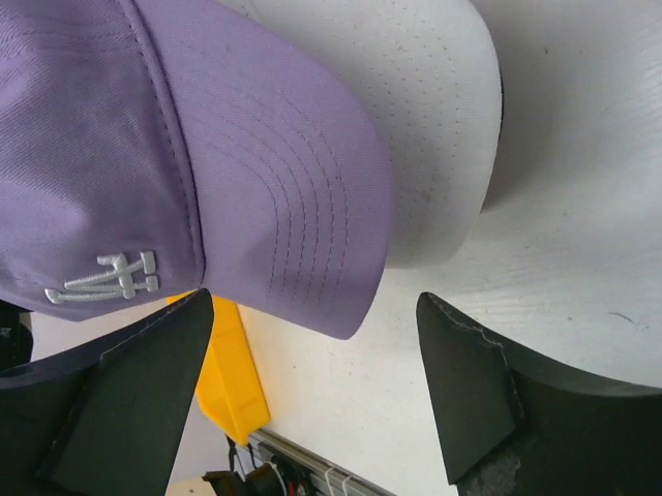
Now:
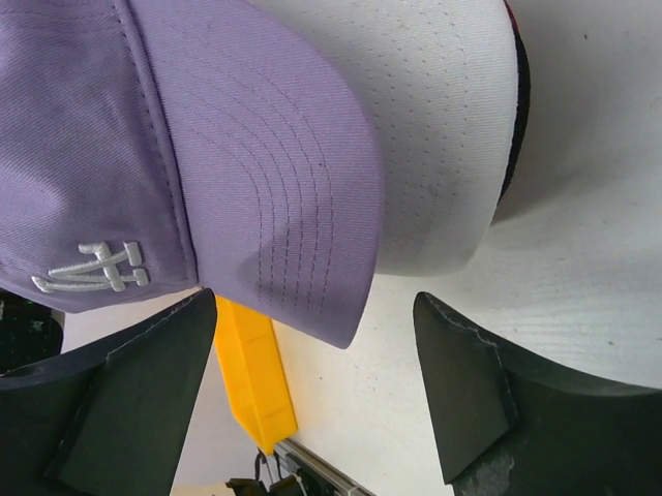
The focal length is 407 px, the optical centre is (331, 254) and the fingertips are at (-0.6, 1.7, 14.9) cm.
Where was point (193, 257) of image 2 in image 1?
[203, 263]
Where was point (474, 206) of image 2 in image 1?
[462, 208]
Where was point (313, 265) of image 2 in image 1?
[327, 266]
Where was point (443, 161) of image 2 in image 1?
[436, 170]
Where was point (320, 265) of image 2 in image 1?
[333, 266]
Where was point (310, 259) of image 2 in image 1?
[324, 262]
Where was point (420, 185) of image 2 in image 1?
[415, 190]
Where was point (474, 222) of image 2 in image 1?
[462, 222]
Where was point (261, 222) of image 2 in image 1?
[277, 229]
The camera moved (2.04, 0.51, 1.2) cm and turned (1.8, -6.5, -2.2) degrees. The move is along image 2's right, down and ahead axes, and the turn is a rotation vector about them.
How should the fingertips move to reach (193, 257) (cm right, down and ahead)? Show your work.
Same point in image 1: (203, 263)
Lens distortion: small
Without the rotation = (203, 263) rotated by (-1.8, 6.5, 2.2) degrees = (252, 271)
Shift in x = 252 − 193 = 59 px
Pixels from centre = 252 − 331 = -79 px
Depth = (focal length × move right − pixels from centre × move ahead) / shift = (407 × 2.04 − (-79) × 1.2) / 59 = (830.28 − (-94.8)) / 59 = 925.08 / 59 = 15.7 cm
Right of the camera = (x − centre x) × depth / focal length = (193 − 331) × 15.7 / 407 = -5.3 cm
Down from the camera = (y − centre y) × depth / focal length = (257 − 254) × 15.7 / 407 = 0.1 cm
Offset = (right, down, depth) − fingertips = (-5.3, 0.1, 15.7) − (-0.6, 1.7, 14.9) = (-4.7, -1.6, 0.8) cm
Between the fingers? no
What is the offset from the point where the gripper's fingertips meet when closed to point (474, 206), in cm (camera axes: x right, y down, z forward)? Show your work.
Same point in image 1: (462, 208)
Lens distortion: small
Without the rotation = (462, 208) rotated by (-1.8, 6.5, 2.2) degrees = (516, 225)
Shift in x = 516 − 474 = 42 px
Pixels from centre = 516 − 331 = 185 px
Depth = (focal length × move right − pixels from centre × move ahead) / shift = (407 × 2.04 − 185 × 1.2) / 42 = (830.28 − 222) / 42 = 608.28 / 42 = 14.5 cm
Right of the camera = (x − centre x) × depth / focal length = (474 − 331) × 14.5 / 407 = 5.1 cm
Down from the camera = (y − centre y) × depth / focal length = (206 − 254) × 14.5 / 407 = -1.7 cm
Offset = (right, down, depth) − fingertips = (5.1, -1.7, 14.5) − (-0.6, 1.7, 14.9) = (5.7, -3.4, -0.4) cm
Between the fingers? no
